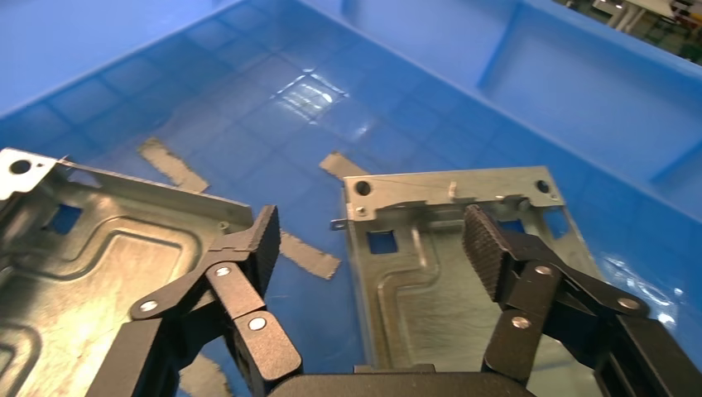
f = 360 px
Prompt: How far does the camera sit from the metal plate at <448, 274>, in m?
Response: 0.188 m

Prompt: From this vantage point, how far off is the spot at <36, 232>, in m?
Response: 0.183 m

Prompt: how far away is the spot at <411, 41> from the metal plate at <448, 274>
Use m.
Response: 0.196 m

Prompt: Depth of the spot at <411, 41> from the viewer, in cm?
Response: 29.0 cm

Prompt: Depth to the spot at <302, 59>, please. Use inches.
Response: 11.3 in

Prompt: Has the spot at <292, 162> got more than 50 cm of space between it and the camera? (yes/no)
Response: no

